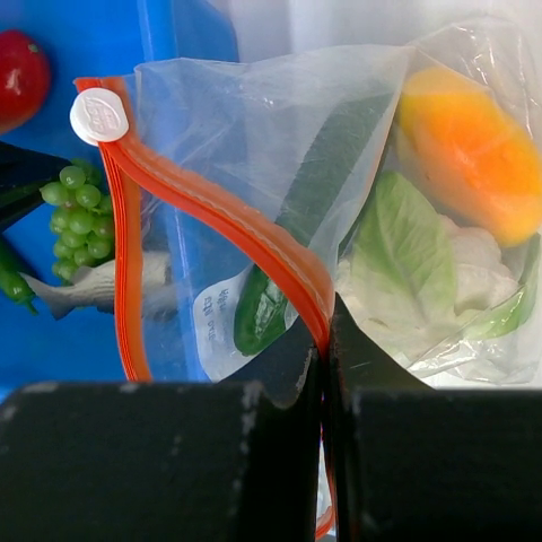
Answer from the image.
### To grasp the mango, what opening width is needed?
About 7.0 cm across.

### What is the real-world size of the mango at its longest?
About 12.8 cm.

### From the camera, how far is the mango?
It's roughly 27.7 cm from the lens.

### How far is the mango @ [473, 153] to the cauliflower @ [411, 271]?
It comes to 8.5 cm.

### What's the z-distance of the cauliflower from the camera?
I'd say 28.2 cm.

